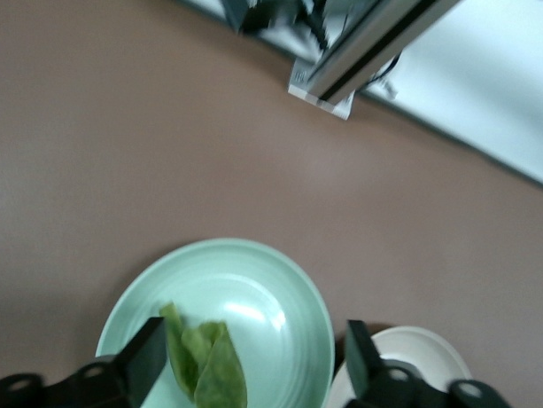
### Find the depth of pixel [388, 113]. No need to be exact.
Roughly 39 cm.

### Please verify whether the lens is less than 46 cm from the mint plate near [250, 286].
yes

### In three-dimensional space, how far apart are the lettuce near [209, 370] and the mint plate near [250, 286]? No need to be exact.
roughly 8 cm

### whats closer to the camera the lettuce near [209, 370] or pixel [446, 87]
Pretty sure it's the lettuce near [209, 370].

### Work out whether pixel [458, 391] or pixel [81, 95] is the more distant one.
Pixel [81, 95] sits farther back.

